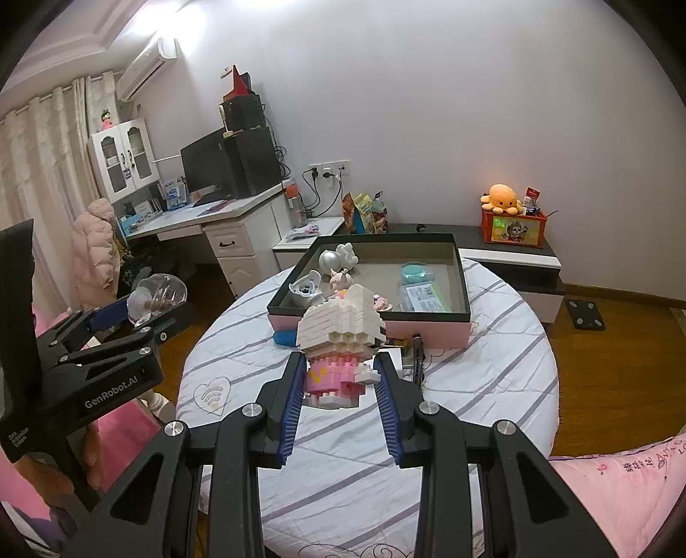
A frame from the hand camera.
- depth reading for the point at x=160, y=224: 5 feet.
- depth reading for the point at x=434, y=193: 4 feet.
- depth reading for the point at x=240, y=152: 4 feet.
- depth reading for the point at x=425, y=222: 5 feet.
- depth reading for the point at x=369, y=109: 4 feet.
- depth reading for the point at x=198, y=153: 5 feet.
